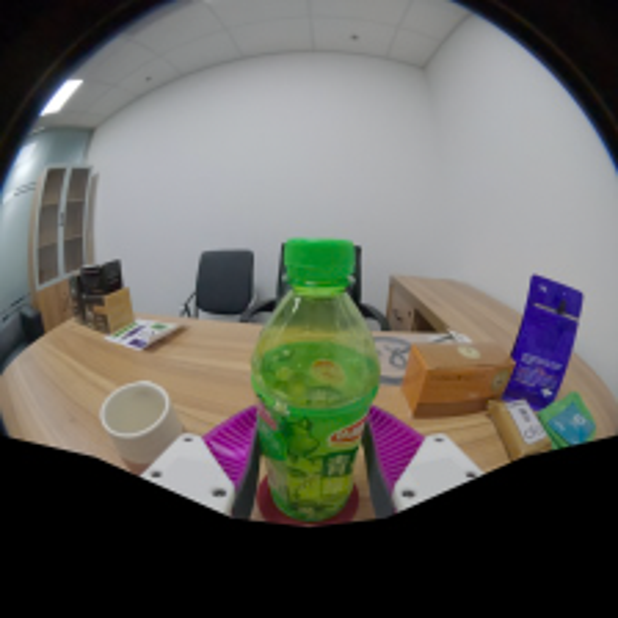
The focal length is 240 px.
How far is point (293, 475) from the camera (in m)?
0.101
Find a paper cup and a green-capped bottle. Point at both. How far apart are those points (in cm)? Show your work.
Paper cup: at (136, 415), depth ≈ 17.1 cm
Green-capped bottle: at (313, 387), depth ≈ 8.4 cm
Offset in the image plane ≈ 18.8 cm
Depth offset = 17.1 − 8.4 = 8.7 cm
Distance = √(offset in the image plane² + depth offset²) = √(18.8² + 8.7²) = 20.7 cm
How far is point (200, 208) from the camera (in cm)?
147.0
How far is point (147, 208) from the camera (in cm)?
145.9
